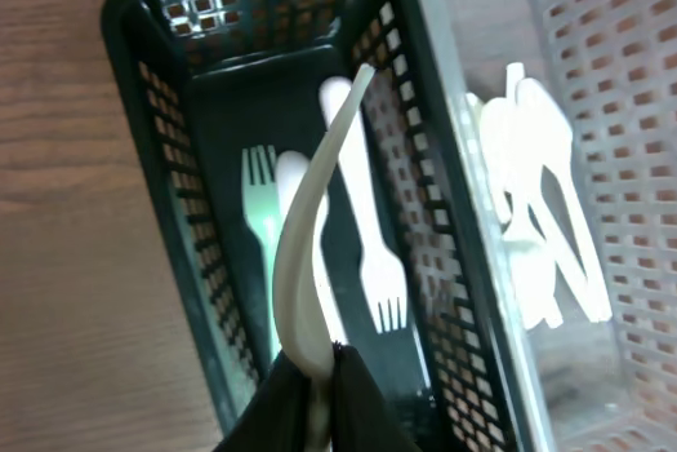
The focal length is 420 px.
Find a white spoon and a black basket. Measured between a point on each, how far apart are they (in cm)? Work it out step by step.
White spoon: at (555, 137), depth ≈ 26.9 cm
Black basket: at (225, 57), depth ≈ 23.8 cm
Offset across the image ≈ 21.0 cm
Depth offset = 26.9 − 23.8 = 3.1 cm
Distance = √(offset across the image² + depth offset²) = √(21.0² + 3.1²) = 21.2 cm
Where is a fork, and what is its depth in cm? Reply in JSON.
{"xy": [259, 189], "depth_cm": 24.8}
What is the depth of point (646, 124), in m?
0.22
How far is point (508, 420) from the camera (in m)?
0.19
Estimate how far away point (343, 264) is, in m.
0.26
